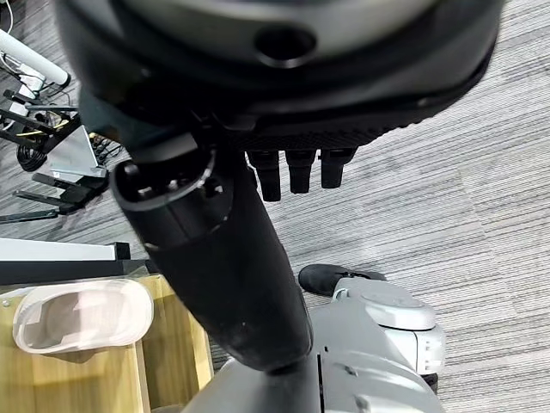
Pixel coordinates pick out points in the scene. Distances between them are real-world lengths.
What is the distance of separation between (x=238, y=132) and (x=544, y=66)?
78.8 centimetres

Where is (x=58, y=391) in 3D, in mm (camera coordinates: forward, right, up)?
(379, -321, -264)

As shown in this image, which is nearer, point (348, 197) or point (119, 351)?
point (119, 351)

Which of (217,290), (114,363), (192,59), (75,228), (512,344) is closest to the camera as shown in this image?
(192,59)

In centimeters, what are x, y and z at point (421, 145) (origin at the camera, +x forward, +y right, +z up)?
(58.2, 32.8, 15.1)

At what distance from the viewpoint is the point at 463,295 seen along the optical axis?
535mm

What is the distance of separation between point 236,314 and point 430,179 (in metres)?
0.612

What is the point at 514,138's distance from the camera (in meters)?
0.535

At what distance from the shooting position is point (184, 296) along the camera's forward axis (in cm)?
7.7

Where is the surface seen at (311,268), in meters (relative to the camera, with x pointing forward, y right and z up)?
(0.594, 0.085, -0.125)

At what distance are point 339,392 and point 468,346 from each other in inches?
23.08

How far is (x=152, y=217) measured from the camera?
0.059 meters

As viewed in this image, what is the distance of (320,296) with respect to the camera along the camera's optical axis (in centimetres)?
60.1

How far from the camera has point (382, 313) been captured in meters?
0.258

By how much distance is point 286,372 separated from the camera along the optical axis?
11.5 centimetres

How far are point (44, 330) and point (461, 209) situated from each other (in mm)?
750

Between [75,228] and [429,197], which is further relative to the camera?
[75,228]

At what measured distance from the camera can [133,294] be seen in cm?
38.2

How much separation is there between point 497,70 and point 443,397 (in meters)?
0.690

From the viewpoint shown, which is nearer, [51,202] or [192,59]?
[192,59]

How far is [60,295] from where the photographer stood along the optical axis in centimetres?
36.0

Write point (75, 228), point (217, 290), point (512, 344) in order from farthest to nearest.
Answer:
point (75, 228) > point (512, 344) > point (217, 290)

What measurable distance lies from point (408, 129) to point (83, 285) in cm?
68.3
